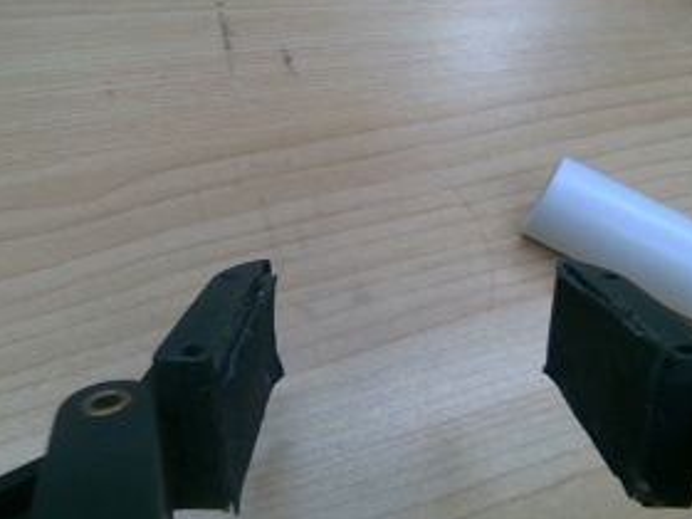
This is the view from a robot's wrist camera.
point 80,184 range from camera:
16.9 cm
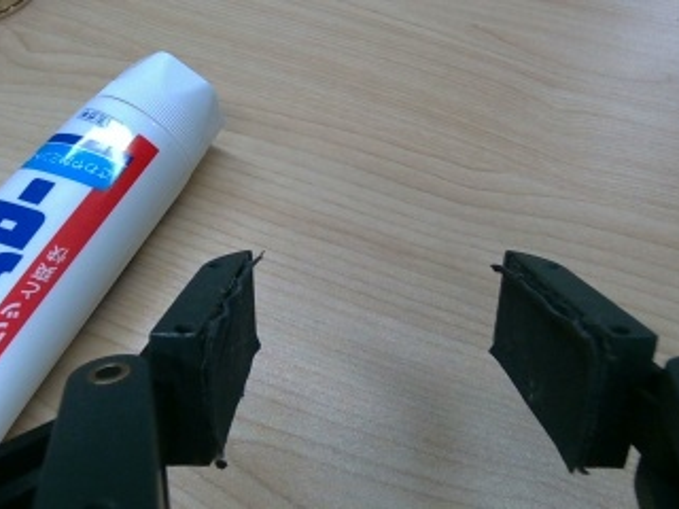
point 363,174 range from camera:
17.9 cm
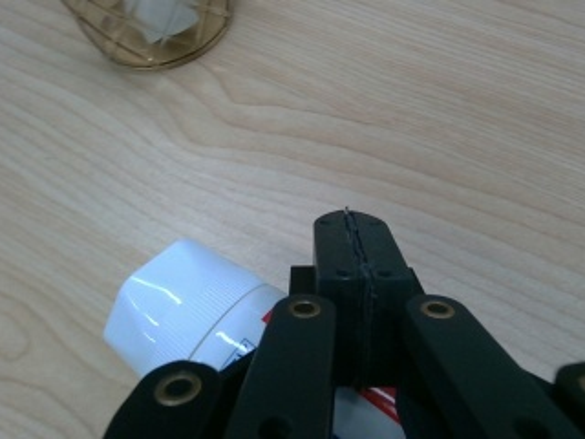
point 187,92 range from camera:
17.6 cm
